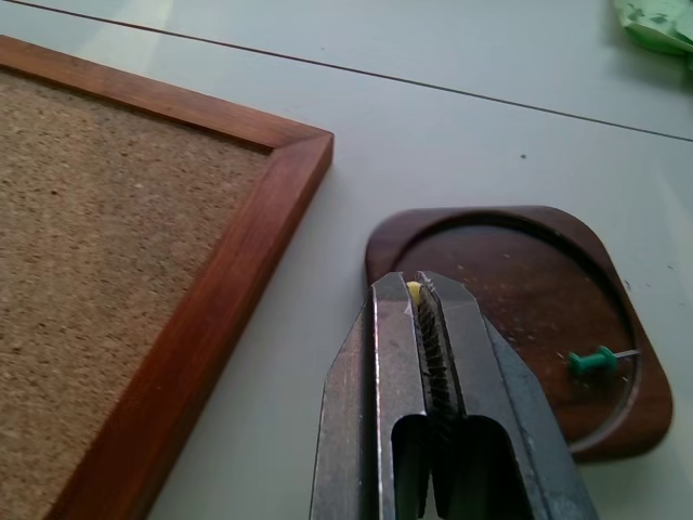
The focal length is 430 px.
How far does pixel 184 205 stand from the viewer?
153 millimetres

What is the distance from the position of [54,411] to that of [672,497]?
0.165m

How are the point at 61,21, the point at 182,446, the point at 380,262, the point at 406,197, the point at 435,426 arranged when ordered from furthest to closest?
the point at 61,21
the point at 406,197
the point at 380,262
the point at 182,446
the point at 435,426

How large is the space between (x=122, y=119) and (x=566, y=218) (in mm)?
176

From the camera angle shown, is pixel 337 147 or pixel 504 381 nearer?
pixel 504 381

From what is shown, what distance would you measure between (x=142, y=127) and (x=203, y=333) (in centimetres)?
9.8

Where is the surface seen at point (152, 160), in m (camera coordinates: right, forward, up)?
(-0.072, 0.163, 0.038)

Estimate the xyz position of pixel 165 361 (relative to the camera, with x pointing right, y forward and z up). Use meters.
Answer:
(-0.049, 0.118, -0.028)

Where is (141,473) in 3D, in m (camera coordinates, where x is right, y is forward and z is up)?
(-0.049, 0.104, -0.053)

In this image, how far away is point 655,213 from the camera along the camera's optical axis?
0.169 metres

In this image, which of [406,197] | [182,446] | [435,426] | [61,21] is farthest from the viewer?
[61,21]

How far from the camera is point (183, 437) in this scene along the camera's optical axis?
114mm

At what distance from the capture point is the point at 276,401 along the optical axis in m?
0.123

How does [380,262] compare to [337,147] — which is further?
[337,147]

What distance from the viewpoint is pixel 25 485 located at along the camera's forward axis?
10.4cm

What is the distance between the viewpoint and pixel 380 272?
0.134 meters

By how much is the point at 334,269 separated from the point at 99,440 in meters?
0.083

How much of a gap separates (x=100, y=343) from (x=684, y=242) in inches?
8.23

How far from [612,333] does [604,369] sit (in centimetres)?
1.4

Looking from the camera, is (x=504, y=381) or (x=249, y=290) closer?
(x=504, y=381)

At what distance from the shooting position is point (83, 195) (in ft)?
0.499

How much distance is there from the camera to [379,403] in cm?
6.0

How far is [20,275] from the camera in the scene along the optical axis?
0.134m
